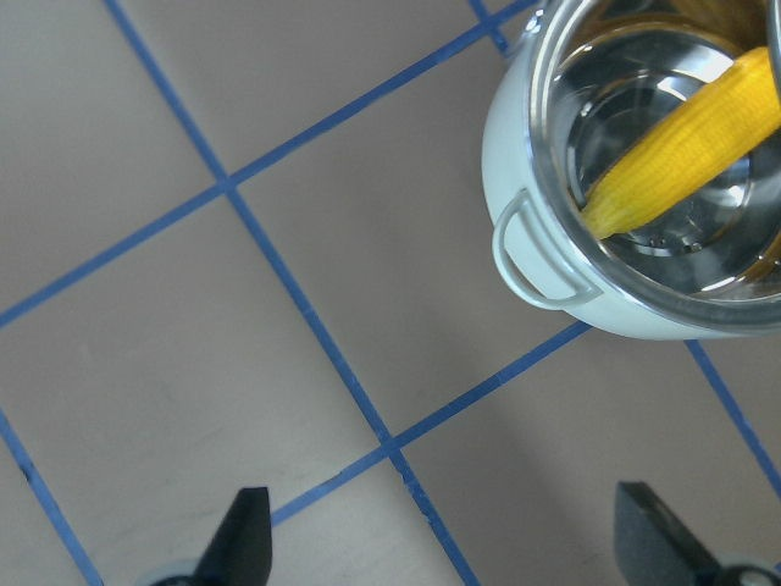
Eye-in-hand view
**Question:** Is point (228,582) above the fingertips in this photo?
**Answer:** No

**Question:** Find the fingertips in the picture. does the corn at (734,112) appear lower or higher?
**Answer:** Higher

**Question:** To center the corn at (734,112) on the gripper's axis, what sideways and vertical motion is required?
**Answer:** Right: 19.5 cm, up: 14.8 cm

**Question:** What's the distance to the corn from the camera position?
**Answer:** 34.3 cm

